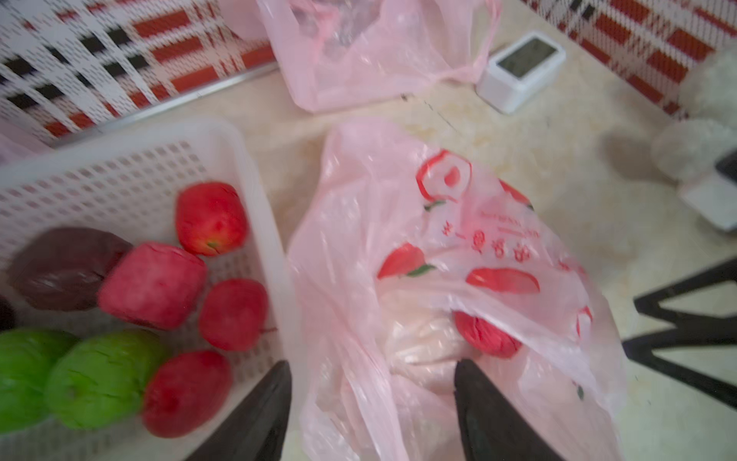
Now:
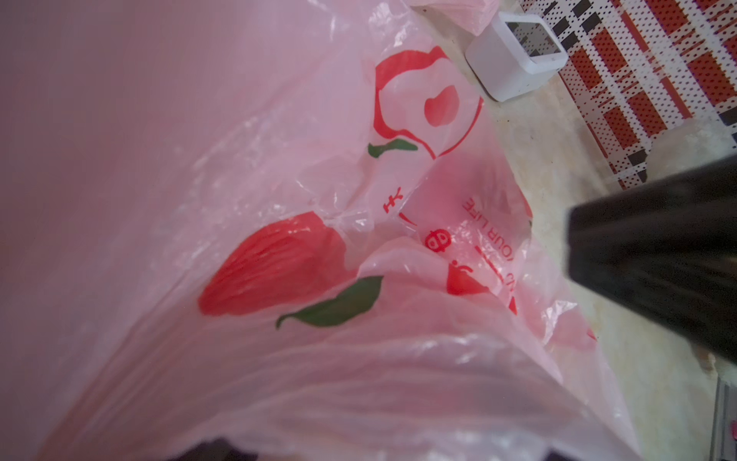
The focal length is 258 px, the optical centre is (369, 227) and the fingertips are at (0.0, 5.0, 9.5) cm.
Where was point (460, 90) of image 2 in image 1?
[458, 166]
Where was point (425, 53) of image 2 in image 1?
[437, 155]
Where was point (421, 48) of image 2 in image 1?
[434, 154]
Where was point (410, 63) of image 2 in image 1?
[431, 162]
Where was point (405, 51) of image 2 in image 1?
[427, 160]
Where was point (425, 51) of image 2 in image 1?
[437, 154]
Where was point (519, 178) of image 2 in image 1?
[535, 166]
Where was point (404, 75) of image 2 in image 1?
[430, 169]
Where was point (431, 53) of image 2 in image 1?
[440, 154]
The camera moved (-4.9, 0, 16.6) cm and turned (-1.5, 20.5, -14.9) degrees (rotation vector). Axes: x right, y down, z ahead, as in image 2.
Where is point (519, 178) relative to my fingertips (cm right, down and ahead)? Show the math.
Match in image 1: (535, 166)
Lens distortion: small
With the camera's turn undone = (535, 166) rotated by (1.5, -20.5, 14.9) degrees = (435, 196)
Disparity in x = 435 - 519 = -84 px
Pixels from centre = 435 - 369 = 66 px
Depth = (focal length * move right - pixels from centre * move ahead) / disparity = (258 * (-4.9) - 66 * 16.6) / (-84) = (-1264.2 - 1095.6) / (-84) = -2359.8 / (-84) = 28.1 cm
Right of the camera: about 16.3 cm
Down from the camera: about -5.0 cm
Offset = (right, down, depth) - fingertips = (16.3, -5.0, 28.1) - (0.0, 5.0, 9.5) = (16.3, -10.0, 18.6) cm
Between the fingers? no
